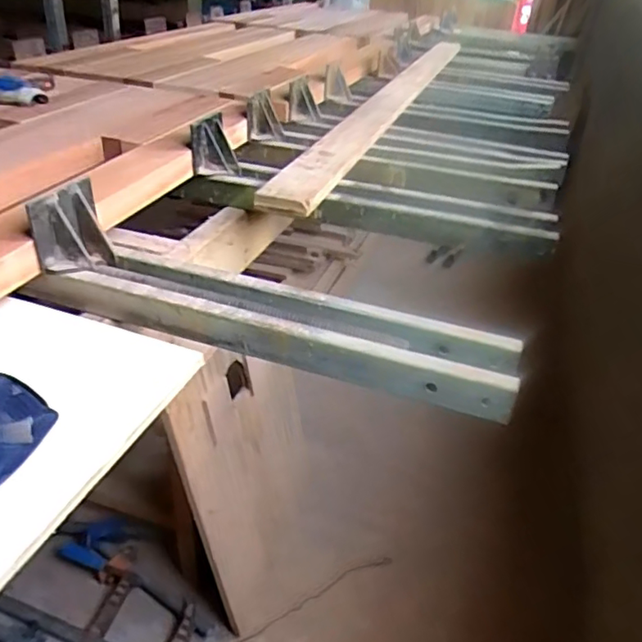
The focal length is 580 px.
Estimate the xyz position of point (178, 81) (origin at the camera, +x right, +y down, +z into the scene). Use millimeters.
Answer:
(-372, -623, 1519)

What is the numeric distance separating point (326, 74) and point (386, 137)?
41.7cm

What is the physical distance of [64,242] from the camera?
2.518 ft

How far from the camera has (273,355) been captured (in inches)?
26.97

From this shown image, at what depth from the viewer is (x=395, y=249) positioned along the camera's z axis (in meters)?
2.412

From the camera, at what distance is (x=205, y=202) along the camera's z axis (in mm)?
1085

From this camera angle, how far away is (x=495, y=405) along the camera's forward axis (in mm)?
601

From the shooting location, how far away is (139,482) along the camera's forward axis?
1.482 meters

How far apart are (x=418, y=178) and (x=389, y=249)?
4.096ft

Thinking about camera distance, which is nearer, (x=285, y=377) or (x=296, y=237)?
(x=285, y=377)

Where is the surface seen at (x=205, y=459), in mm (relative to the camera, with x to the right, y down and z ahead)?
(-206, 247, 1040)

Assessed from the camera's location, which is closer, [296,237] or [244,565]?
[244,565]

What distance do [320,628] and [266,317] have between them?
2.702ft

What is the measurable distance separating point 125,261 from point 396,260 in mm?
1748

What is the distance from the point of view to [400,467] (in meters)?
1.579

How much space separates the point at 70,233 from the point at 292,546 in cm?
88.5

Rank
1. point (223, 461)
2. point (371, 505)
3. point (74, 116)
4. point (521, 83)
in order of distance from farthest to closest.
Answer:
point (521, 83) → point (371, 505) → point (74, 116) → point (223, 461)

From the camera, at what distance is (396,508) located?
57.91 inches

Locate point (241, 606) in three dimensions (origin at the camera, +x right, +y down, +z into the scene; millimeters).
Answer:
(-161, 575, 1175)

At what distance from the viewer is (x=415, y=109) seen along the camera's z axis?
1.459 m

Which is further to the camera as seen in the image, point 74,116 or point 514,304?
point 514,304

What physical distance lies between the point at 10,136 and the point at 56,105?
0.809ft

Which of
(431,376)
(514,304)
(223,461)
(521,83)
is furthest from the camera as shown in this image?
(514,304)
